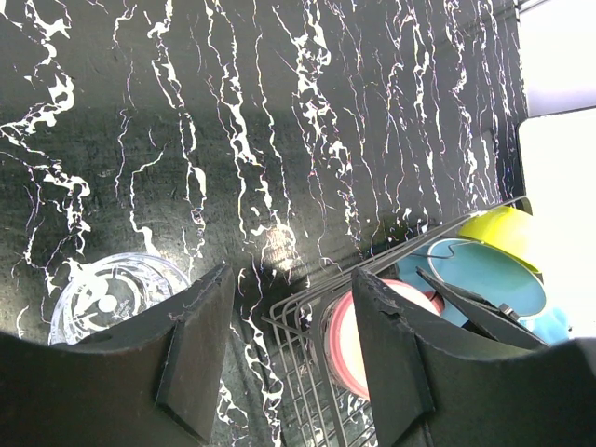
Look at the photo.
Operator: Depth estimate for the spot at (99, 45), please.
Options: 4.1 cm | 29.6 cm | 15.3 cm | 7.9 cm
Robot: 29.6 cm
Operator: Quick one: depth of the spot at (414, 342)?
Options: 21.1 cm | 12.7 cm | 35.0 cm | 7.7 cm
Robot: 7.7 cm
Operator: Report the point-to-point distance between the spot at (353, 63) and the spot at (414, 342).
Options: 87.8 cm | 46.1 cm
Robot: 46.1 cm
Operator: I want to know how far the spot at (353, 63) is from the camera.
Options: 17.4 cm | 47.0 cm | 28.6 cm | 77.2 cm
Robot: 47.0 cm
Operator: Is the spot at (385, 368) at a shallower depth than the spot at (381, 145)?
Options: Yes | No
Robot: Yes
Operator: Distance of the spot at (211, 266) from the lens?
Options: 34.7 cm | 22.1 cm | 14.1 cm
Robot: 34.7 cm
